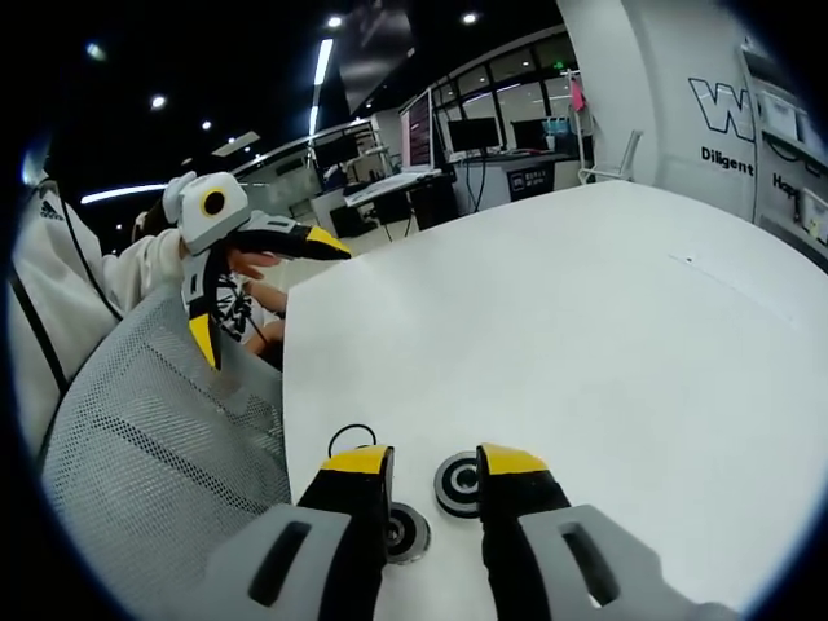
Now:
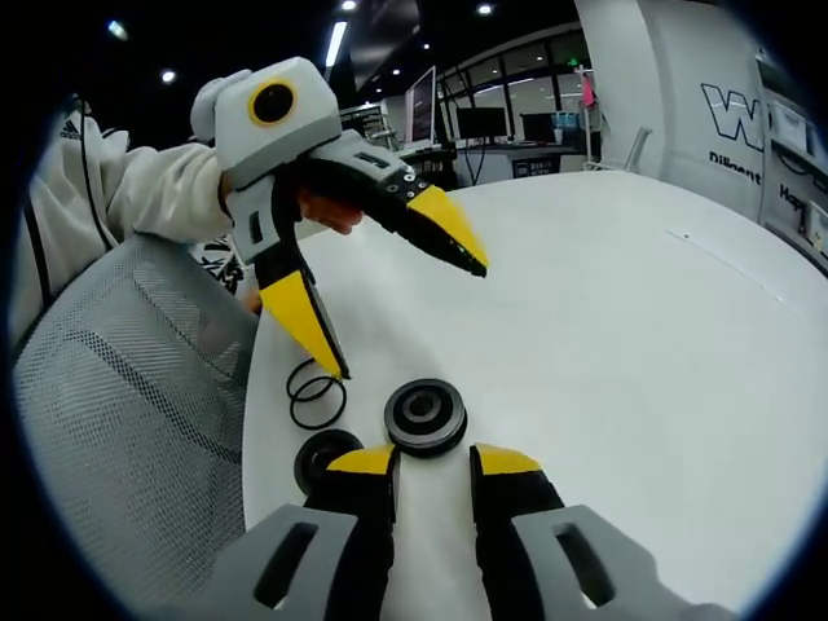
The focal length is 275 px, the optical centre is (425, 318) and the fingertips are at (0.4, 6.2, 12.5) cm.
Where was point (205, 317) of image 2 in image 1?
[229, 376]
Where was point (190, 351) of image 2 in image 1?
[223, 415]
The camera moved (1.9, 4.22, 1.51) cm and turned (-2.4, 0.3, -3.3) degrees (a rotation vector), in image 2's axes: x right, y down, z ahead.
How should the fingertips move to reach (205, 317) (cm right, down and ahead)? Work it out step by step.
In image 1: (229, 376)
Lens distortion: too large to triangulate
Depth by eye: about 22.2 cm
Right of the camera: about -23.4 cm
Down from the camera: about -0.1 cm
Offset = (right, down, depth) - fingertips = (-23.4, -0.1, 22.2) - (0.4, 6.2, 12.5) = (-23.8, -6.3, 9.7) cm
Between the fingers? no
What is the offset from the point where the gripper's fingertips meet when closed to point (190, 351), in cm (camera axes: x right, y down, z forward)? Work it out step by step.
In image 1: (223, 415)
Lens distortion: too large to triangulate
Depth by eye: about 18.5 cm
Right of the camera: about -21.9 cm
Down from the camera: about 3.0 cm
Offset = (right, down, depth) - fingertips = (-21.9, 3.0, 18.5) - (0.4, 6.2, 12.5) = (-22.3, -3.2, 6.0) cm
Between the fingers? no
